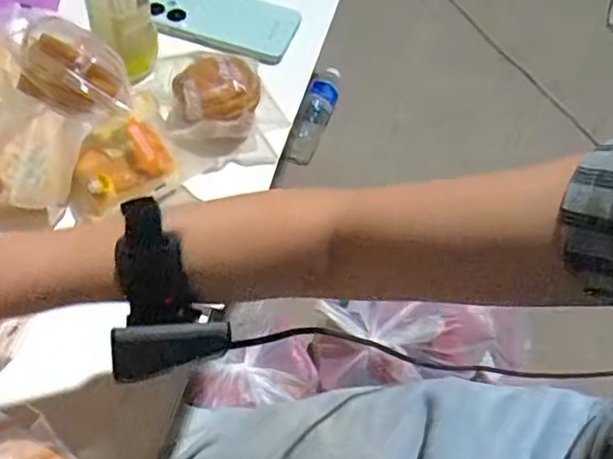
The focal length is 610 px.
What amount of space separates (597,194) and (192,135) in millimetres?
359

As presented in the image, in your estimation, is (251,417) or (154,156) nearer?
(154,156)

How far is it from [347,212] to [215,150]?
0.242 m

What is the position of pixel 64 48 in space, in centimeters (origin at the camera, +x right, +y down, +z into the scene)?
(-19.7, -14.6, 49.0)

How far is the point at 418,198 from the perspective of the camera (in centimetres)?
33.1

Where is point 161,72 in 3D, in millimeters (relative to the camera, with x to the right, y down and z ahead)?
(-139, -148, 580)

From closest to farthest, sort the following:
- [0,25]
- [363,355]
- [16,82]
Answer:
[16,82] → [0,25] → [363,355]

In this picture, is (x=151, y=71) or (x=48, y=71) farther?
(x=151, y=71)

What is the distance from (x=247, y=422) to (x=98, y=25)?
0.397 m

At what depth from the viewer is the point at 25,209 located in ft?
1.593

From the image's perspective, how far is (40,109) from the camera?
497 millimetres

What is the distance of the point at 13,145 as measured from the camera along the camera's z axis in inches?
19.34

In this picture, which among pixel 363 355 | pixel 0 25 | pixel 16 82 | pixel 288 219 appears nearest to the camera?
pixel 288 219

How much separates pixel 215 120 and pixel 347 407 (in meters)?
0.280

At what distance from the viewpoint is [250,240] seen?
0.347 m

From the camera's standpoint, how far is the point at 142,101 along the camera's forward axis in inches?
20.73

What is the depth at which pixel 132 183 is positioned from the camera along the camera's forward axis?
19.64 inches

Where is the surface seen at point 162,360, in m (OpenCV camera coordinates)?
(-0.085, 0.077, 0.348)

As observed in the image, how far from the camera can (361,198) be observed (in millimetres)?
350

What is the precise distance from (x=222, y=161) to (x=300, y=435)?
257 millimetres

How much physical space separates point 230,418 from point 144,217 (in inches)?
12.66

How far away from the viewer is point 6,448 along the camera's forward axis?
36.4cm

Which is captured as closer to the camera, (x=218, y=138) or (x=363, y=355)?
(x=218, y=138)
